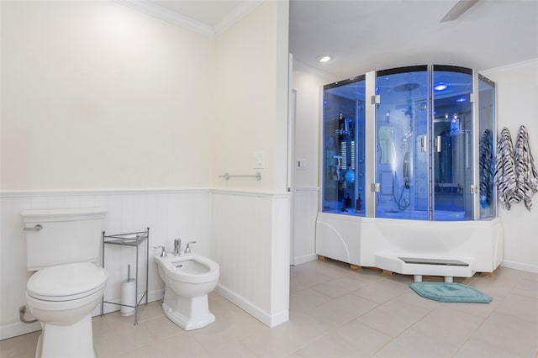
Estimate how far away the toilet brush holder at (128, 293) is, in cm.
218.6
